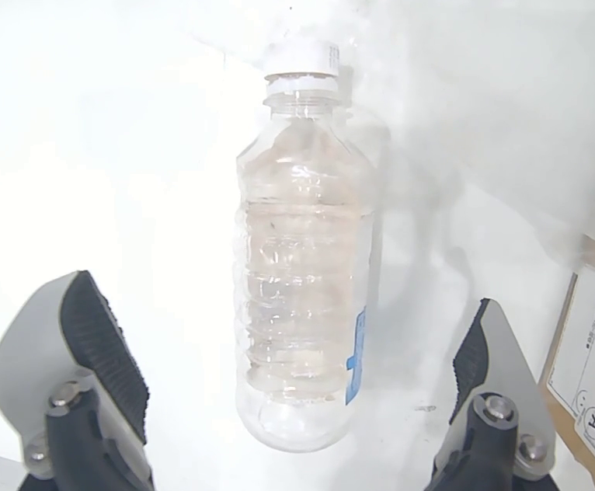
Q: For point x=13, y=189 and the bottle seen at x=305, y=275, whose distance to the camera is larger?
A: point x=13, y=189
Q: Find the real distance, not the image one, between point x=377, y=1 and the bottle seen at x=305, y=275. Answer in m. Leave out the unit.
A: 0.127
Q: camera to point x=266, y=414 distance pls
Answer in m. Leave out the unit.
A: 0.170
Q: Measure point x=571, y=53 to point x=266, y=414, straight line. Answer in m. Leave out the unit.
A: 0.216
